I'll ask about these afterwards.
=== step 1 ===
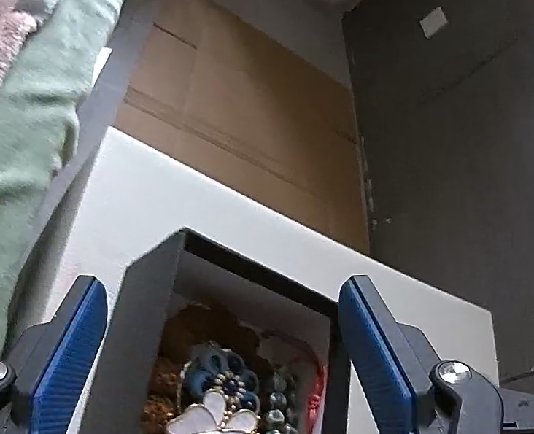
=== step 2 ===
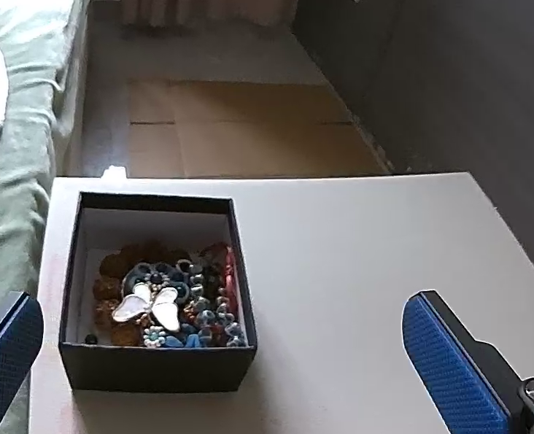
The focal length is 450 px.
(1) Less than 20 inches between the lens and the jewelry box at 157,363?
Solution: Yes.
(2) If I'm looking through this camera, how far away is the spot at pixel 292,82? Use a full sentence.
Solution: Along the camera's viewing axis, the spot at pixel 292,82 is 57.1 inches out.
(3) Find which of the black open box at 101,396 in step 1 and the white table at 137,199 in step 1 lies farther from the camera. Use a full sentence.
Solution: Comparing the white table at 137,199 in step 1 and the black open box at 101,396 in step 1, the more distant object is the white table.
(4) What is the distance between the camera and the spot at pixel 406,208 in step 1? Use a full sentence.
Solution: The camera sees the spot at pixel 406,208 in step 1 at a depth of 41.7 inches.
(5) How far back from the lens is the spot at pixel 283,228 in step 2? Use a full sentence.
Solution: The camera depth at the spot at pixel 283,228 in step 2 is 14.5 inches.
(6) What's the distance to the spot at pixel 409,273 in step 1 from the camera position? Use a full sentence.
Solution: The spot at pixel 409,273 in step 1 appears at a camera distance of 38.6 inches.
